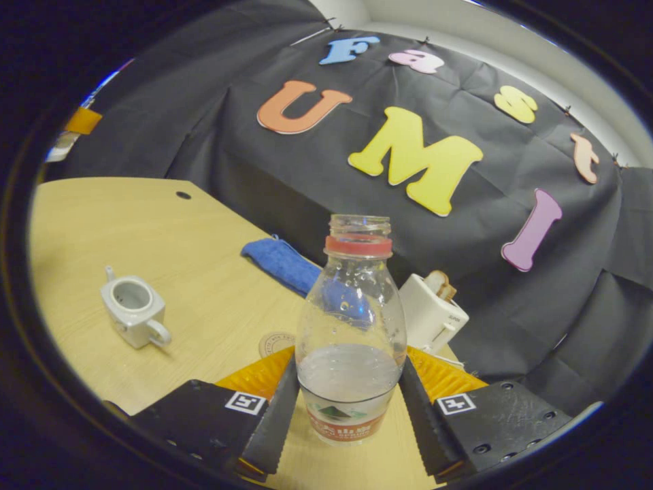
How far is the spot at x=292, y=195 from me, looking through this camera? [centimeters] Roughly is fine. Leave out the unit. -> 69
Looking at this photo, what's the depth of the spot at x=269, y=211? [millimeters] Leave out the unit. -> 727
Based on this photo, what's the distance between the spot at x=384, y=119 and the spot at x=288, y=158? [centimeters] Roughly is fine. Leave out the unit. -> 36
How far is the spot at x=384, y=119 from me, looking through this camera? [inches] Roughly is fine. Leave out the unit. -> 24
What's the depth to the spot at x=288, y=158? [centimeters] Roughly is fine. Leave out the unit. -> 70
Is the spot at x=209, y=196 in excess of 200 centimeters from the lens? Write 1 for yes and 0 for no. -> 0
